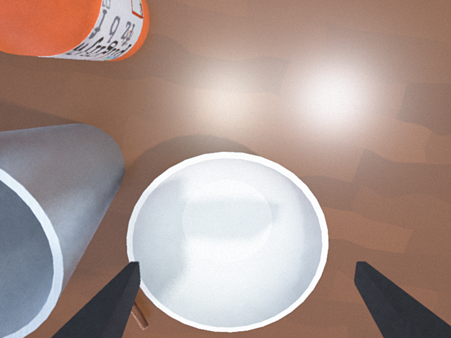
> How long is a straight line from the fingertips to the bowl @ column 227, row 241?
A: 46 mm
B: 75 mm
B: 75 mm
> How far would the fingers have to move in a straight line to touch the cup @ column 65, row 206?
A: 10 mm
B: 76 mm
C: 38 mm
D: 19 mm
B: 76 mm
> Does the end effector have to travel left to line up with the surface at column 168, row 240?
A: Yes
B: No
A: Yes
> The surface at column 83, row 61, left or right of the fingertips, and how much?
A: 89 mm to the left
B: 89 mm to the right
A: 89 mm to the left
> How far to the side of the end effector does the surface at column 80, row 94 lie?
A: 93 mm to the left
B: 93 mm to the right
A: 93 mm to the left
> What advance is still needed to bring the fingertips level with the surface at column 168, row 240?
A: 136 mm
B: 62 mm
B: 62 mm
